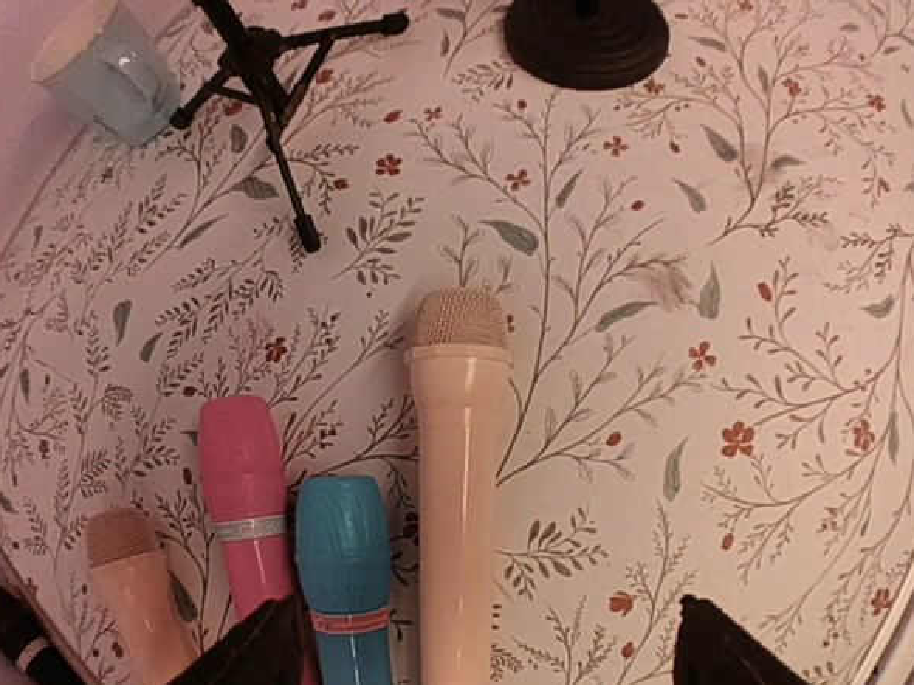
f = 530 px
How far apart sideways are the gripper tips and the pink plastic microphone at 243,479, and in what direction (mm)? Tell me briefly.

Estimate: 113 mm to the left.

what in-plane offset gets the end effector aligned with the pale blue mug in the wrist cam view
In mm, please. Tell me briefly.

252 mm to the left and 161 mm up, roughly.

Should the hand be moved left or right to match up with the blue plastic microphone at 343,538? Answer in a sentence.

That's left.

What distance along the pointing axis separates the jaws from the short beige microphone at 129,572 (mm)? Answer in a sentence.

It's 88 mm.

Lateral offset direction of the short beige microphone at 129,572 relative to the TCP: left or right? Tell me briefly.

My answer: left.

How far are the fingers' ends from the long cream microphone at 460,360 (mm)? Tell me briefly.

About 136 mm.

would 500 mm of forward travel leave the gripper short of the pale blue mug

Nope

